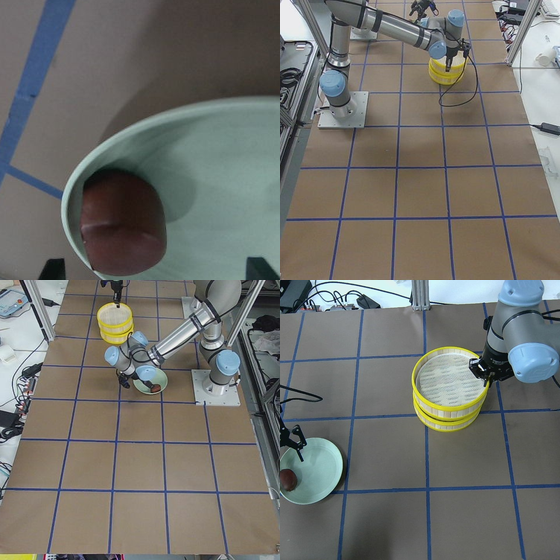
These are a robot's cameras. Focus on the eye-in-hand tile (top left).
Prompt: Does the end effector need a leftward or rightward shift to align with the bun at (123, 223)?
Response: left

